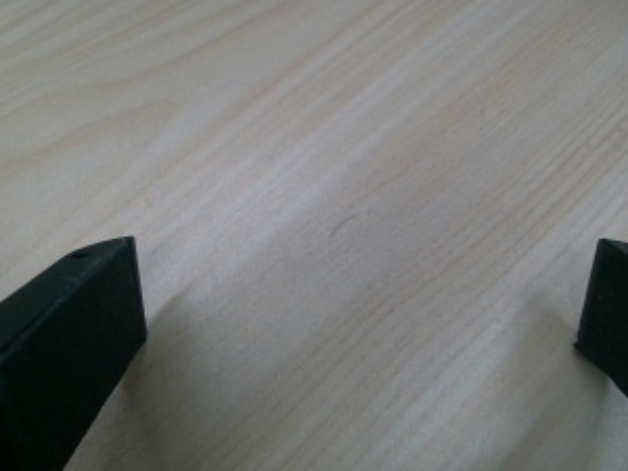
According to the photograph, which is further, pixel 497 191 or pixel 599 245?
pixel 497 191

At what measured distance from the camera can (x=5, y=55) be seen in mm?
137

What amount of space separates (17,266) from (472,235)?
108mm

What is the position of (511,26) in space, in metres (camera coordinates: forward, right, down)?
(0.137, 0.061, -0.064)

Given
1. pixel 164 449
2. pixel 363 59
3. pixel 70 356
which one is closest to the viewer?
pixel 70 356

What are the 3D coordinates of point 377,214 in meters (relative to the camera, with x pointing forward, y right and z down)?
(0.111, 0.016, -0.005)

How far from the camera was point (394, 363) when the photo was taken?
0.096 m

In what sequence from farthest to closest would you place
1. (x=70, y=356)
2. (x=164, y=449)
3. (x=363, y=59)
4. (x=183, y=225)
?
(x=363, y=59) > (x=183, y=225) > (x=164, y=449) > (x=70, y=356)

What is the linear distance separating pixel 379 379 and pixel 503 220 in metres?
0.049

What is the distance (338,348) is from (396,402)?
0.053 ft

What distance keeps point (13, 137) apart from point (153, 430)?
3.49 inches

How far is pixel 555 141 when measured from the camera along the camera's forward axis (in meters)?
0.119

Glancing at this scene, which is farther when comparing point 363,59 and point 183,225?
point 363,59

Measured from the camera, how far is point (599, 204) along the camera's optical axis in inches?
4.36

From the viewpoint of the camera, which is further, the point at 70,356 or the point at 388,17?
the point at 388,17

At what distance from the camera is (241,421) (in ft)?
0.302

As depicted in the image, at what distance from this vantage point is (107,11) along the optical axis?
0.144m

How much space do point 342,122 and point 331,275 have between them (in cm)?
4.4

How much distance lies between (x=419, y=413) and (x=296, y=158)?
0.068 m

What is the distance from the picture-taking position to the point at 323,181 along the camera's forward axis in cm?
11.6

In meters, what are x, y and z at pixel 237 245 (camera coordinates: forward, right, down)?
(0.109, -0.018, 0.002)

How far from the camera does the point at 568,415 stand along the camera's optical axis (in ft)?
0.298

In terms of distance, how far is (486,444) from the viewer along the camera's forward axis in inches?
3.51
